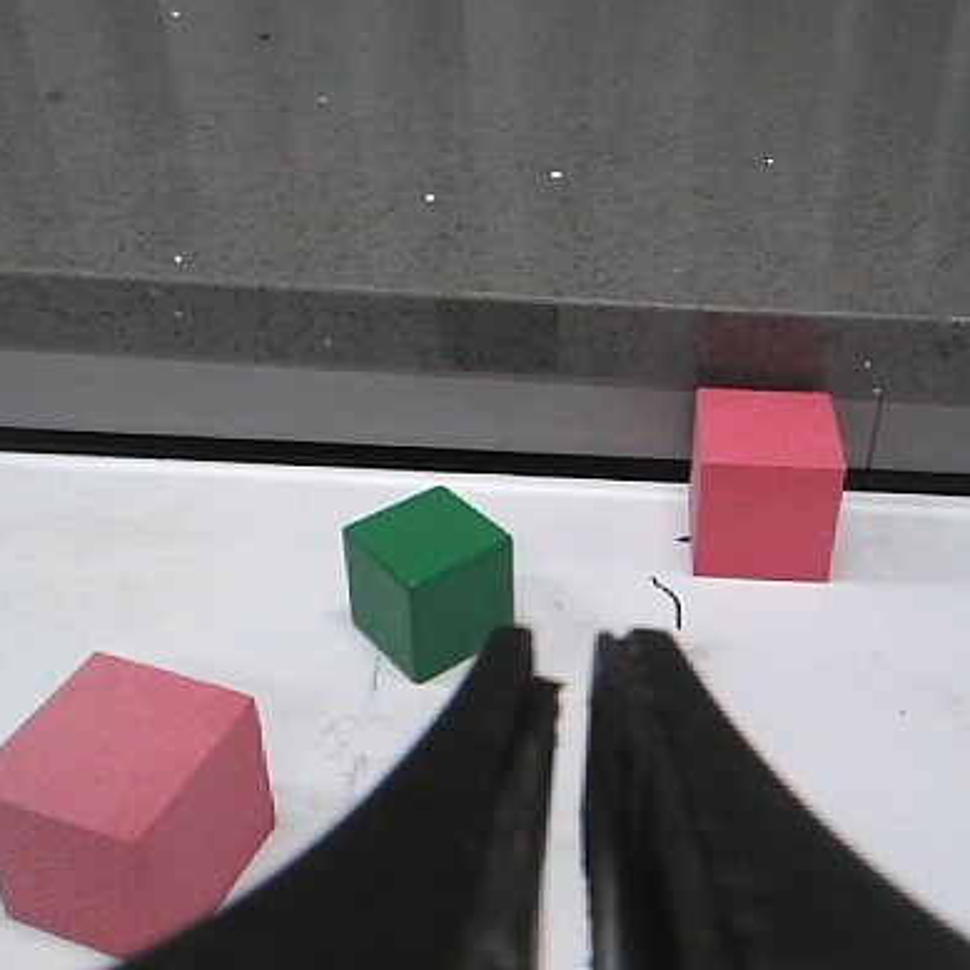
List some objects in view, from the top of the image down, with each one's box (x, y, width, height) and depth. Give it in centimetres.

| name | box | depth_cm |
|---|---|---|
| red block | [691, 389, 154, 192] | 49.3 |
| green block | [344, 486, 170, 195] | 44.7 |

